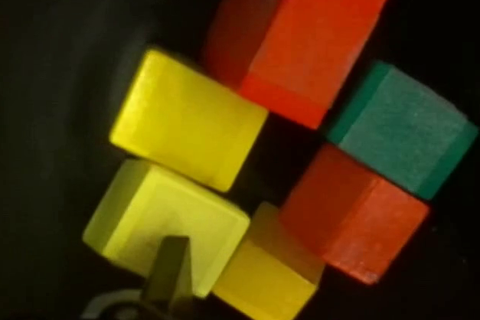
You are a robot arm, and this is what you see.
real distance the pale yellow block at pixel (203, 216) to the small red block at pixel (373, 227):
46mm
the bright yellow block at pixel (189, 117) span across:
36mm
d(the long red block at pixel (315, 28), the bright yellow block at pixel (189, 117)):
40mm
